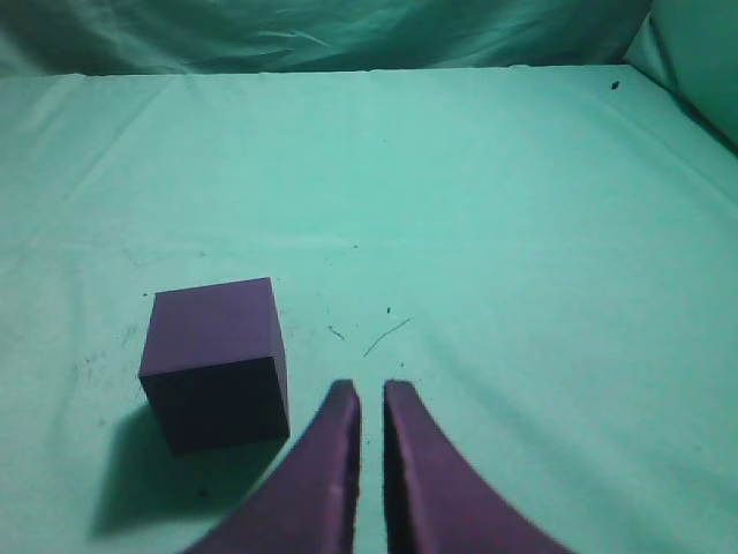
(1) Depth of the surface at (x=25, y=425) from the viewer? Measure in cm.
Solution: Around 28.3 cm
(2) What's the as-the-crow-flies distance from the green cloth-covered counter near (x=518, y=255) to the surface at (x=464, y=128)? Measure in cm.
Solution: Around 19.5 cm
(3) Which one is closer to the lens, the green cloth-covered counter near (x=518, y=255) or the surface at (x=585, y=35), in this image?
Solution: The green cloth-covered counter near (x=518, y=255)
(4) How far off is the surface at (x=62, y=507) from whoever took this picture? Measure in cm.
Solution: Around 24.7 cm
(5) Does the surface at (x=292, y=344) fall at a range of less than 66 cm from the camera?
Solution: Yes
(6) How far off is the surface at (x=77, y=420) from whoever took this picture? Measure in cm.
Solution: Around 28.4 cm
